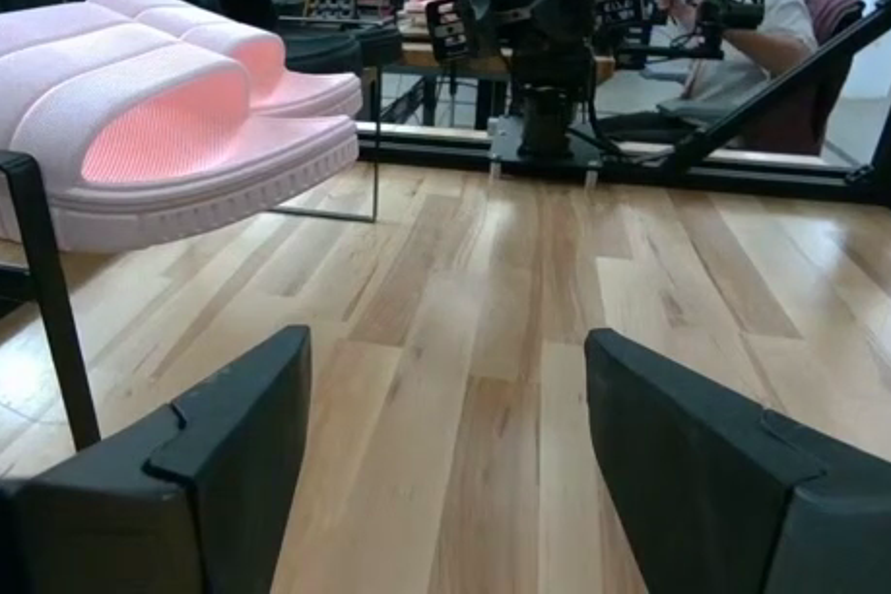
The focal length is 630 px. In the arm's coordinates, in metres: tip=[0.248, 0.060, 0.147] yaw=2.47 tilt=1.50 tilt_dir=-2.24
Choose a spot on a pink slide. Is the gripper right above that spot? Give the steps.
Pink slide: at (57, 82)
Where the gripper would land: below the picture
Gap right in the picture: about -0.116 m
Gap up in the picture: about 0.102 m
Picture right, in the arm's axes = (cos(yaw), sin(yaw)) = (cos(2.47), sin(2.47)) = (-0.783, 0.622)
Picture up, in the arm's axes = (-sin(yaw), cos(yaw)) = (-0.622, -0.783)
Move = gap right * picture right + gap up * picture up = -0.116 * (-0.783, 0.622) + 0.102 * (-0.622, -0.783) = (0.027, -0.152) m
New position = tip + move = (0.248, 0.060) + (0.027, -0.152) = (0.275, -0.092) m
Length of the move = sqrt(0.027^2 + (-0.152)^2) = 0.154 m
Lined up (within 0.02 m)? 0.154 >= 0.02, so no
